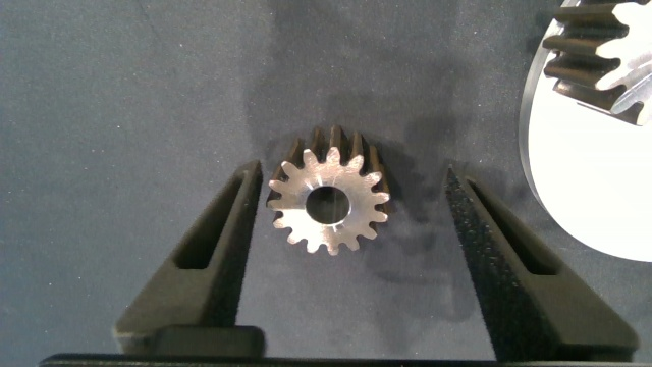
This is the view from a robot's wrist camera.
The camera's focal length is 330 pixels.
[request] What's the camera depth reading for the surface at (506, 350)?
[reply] 81 mm.
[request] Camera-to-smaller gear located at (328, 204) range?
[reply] 120 mm.
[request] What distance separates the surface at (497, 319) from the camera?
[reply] 86 mm.
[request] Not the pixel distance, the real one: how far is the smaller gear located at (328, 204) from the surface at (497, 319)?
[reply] 62 mm.
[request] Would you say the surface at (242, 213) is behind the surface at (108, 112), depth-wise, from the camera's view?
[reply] No.
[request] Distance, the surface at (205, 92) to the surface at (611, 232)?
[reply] 174 mm.
